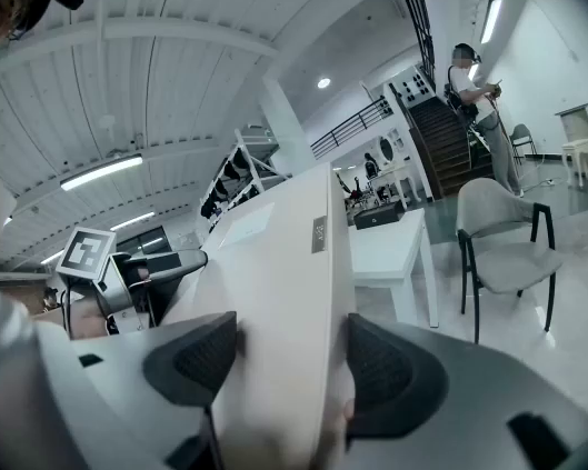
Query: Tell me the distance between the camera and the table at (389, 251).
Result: Roughly 0.52 meters.
